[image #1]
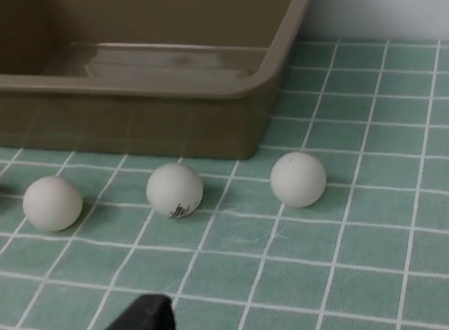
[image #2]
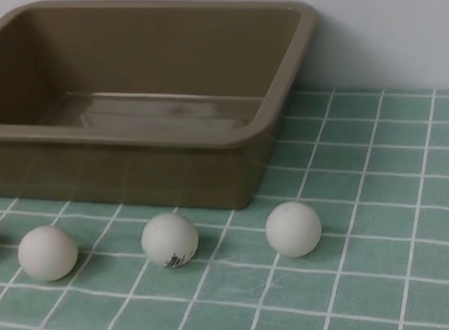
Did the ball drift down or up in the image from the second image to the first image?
up
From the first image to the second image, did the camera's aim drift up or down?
up
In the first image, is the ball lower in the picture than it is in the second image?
no
